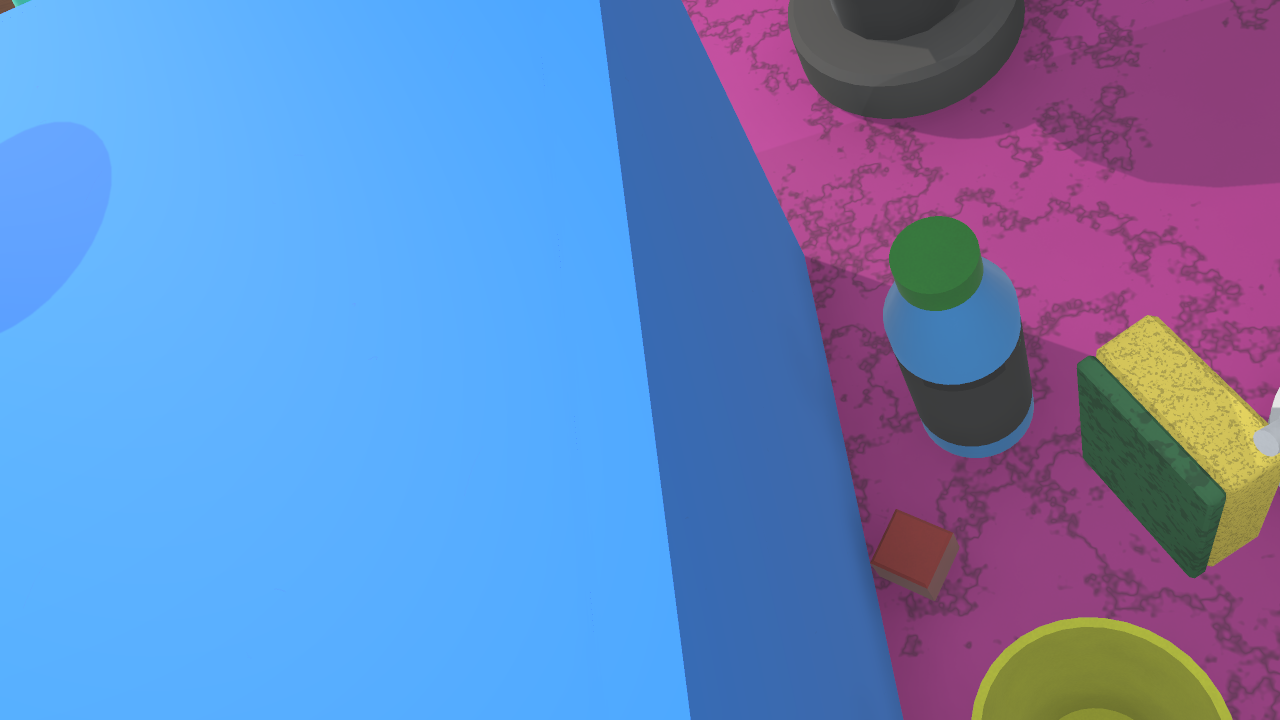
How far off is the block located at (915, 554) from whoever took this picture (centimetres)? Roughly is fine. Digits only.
45
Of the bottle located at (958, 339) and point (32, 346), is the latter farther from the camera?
No
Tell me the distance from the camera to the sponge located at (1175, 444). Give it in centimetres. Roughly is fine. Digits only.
31
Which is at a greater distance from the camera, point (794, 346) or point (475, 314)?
point (794, 346)
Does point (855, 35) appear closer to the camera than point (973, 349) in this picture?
No
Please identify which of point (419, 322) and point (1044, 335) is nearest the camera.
point (419, 322)
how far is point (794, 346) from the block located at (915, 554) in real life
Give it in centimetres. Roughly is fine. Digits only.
10
